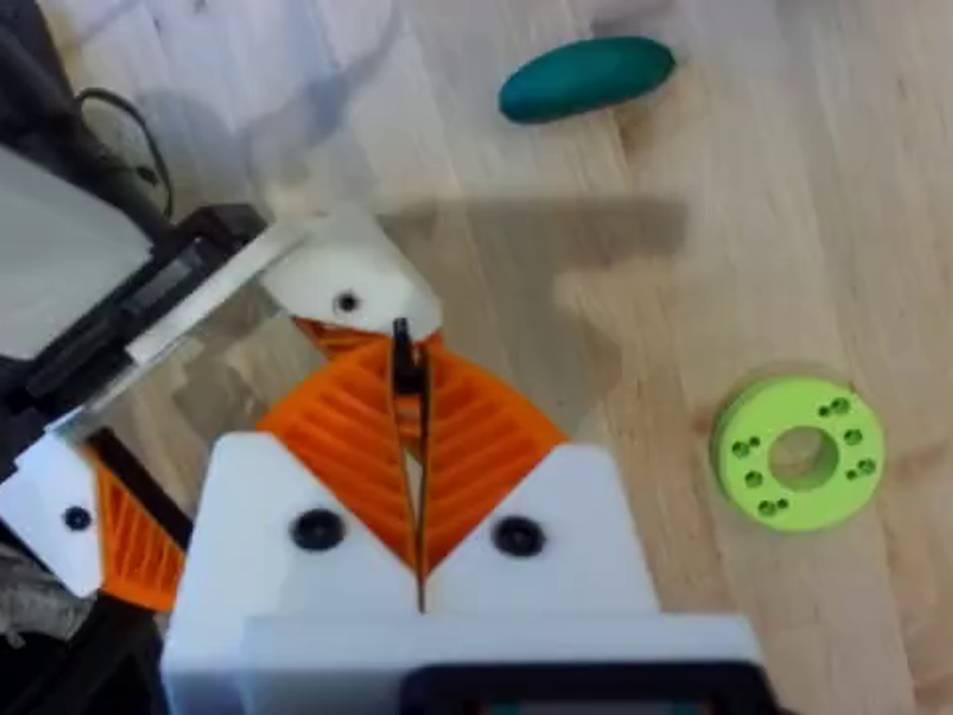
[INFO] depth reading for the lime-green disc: 406 mm
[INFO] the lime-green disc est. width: 92 mm
